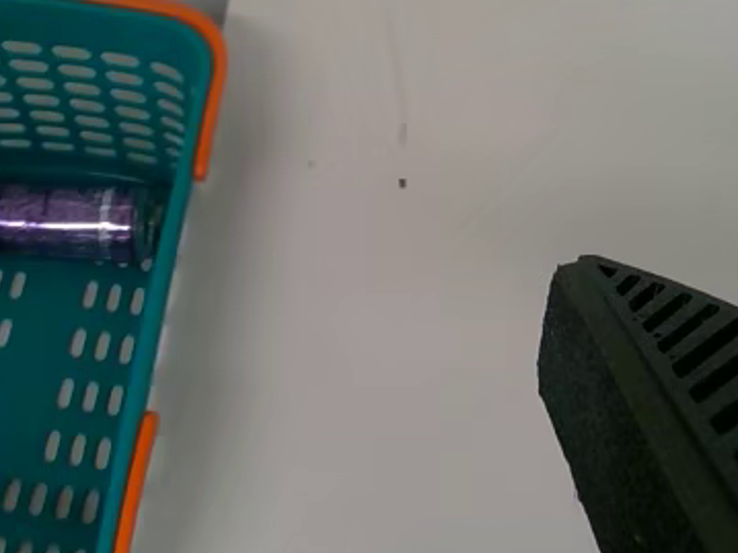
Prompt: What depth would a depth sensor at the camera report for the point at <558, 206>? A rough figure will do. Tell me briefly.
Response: Roughly 496 millimetres from the viewpoint.

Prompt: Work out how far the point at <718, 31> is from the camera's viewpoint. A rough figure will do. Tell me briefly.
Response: That's 557 millimetres.

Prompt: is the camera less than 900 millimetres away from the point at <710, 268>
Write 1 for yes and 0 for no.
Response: 1

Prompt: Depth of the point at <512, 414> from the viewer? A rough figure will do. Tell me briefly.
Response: The depth is 447 millimetres.

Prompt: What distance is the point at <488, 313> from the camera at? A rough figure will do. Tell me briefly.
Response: The point at <488, 313> sits about 467 millimetres away.

